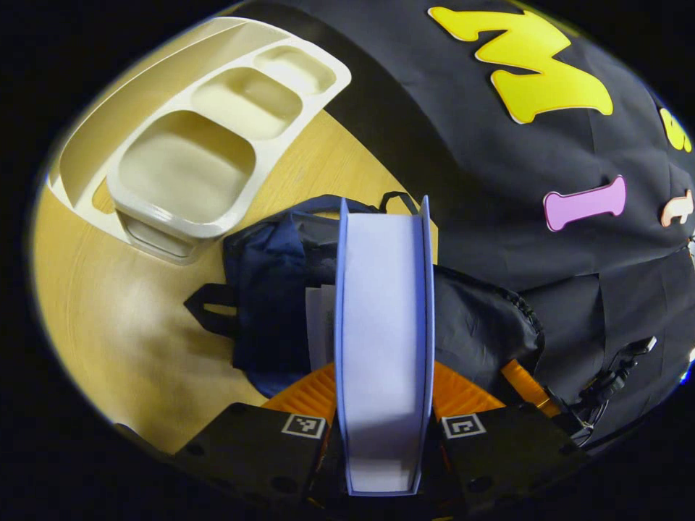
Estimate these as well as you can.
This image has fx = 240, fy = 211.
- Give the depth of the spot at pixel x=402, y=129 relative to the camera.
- 39.9 centimetres
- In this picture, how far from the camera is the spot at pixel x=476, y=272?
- 59.7 centimetres
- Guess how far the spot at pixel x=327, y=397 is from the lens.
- 9.6 centimetres
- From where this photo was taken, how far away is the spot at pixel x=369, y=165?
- 46.6 centimetres
